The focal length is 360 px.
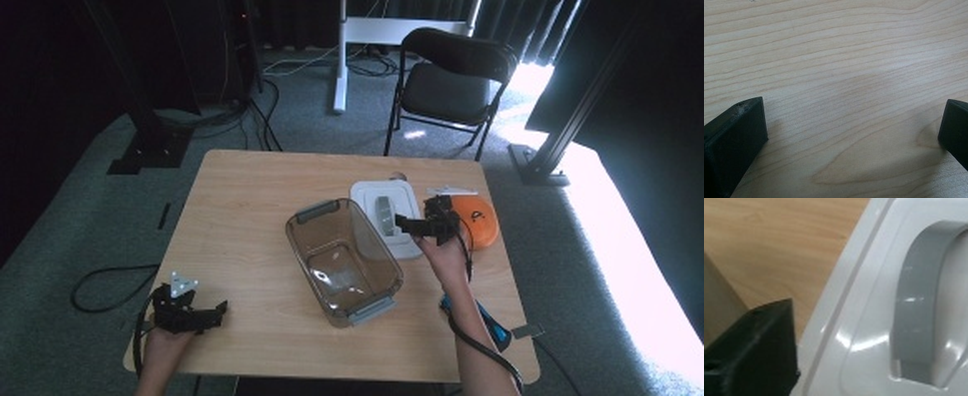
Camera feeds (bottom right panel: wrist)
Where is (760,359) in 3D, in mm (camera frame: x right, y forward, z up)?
(-16, 80, -14)

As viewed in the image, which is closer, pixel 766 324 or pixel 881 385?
pixel 766 324

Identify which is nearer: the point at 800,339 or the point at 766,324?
the point at 766,324

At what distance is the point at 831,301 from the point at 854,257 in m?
0.041

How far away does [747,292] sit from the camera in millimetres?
298

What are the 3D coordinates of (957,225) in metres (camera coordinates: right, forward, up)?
(0.079, 0.224, 0.047)

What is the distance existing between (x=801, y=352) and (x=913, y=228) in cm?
12.9

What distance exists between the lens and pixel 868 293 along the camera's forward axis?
0.846ft

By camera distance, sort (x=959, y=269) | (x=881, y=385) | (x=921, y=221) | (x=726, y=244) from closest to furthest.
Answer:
(x=881, y=385)
(x=959, y=269)
(x=921, y=221)
(x=726, y=244)

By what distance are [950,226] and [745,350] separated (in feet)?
0.601

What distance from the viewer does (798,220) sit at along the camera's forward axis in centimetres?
32.9

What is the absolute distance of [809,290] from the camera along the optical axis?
0.915 feet

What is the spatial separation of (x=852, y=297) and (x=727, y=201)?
0.191 m

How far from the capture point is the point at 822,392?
228 mm

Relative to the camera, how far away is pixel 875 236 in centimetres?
28.7

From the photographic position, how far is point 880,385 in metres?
0.217

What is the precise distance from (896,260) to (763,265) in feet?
0.370

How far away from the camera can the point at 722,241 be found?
1.127 ft

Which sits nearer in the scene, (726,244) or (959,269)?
(959,269)

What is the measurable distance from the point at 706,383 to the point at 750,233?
285 millimetres

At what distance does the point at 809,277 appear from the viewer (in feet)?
0.938

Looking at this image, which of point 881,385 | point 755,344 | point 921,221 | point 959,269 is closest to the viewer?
point 755,344

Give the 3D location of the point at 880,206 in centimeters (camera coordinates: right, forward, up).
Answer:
(3.8, 29.8, 7.6)
